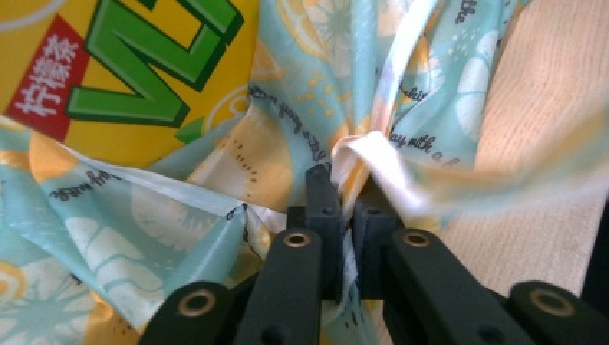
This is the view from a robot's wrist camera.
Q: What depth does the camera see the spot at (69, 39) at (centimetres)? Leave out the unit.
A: 6.1
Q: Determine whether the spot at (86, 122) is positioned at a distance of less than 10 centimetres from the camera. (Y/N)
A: Y
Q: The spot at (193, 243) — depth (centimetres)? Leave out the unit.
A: 9.8
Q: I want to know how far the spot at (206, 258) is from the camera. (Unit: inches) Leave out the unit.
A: 3.6
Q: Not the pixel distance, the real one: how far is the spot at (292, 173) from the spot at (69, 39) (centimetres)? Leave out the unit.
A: 6.5
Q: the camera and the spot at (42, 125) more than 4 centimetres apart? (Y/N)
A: Y
